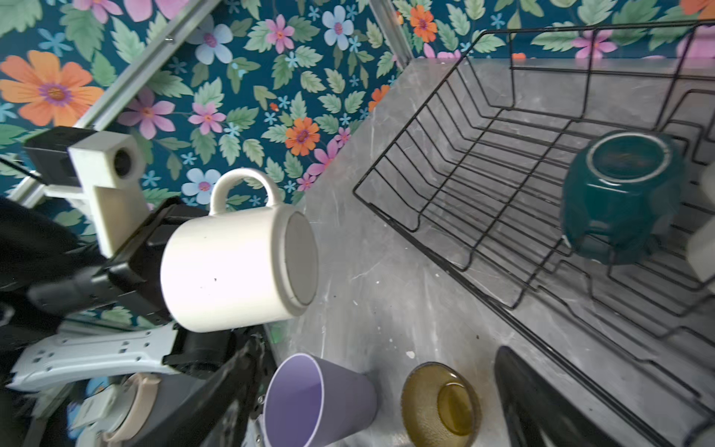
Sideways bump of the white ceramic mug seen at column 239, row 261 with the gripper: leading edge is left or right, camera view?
left
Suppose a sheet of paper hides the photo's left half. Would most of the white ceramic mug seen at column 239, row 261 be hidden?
yes
